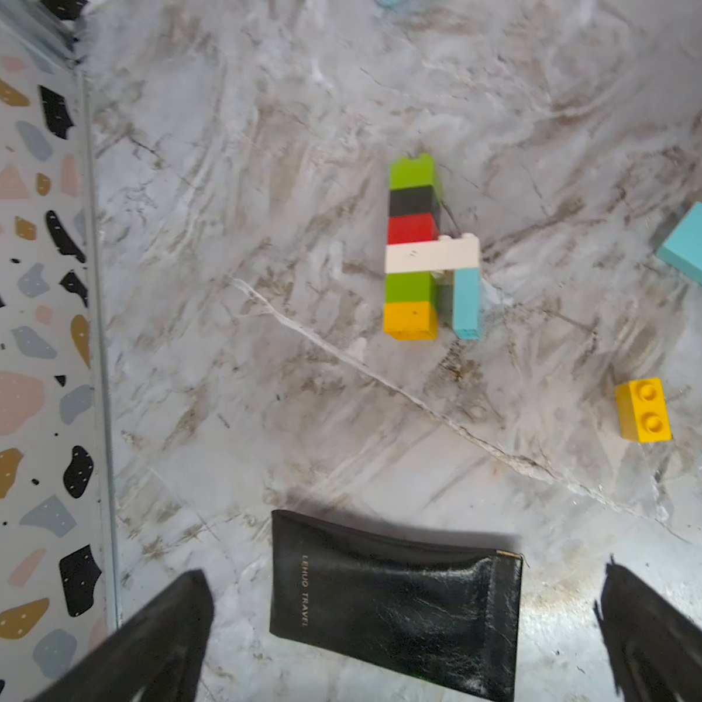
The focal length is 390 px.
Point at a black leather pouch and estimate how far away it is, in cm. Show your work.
Location: (409, 605)
Edge pixels: (273, 583), (517, 629)
Span in pixels = √((517 − 273)² + (629 − 583)²) = 248 px
Real span ≈ 17.0 cm
Depth = focal length × real span / span in pixels = 390 × 17.0 / 248 = 26.7 cm
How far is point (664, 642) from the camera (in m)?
0.07
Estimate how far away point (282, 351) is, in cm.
33.1
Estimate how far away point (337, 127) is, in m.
0.34
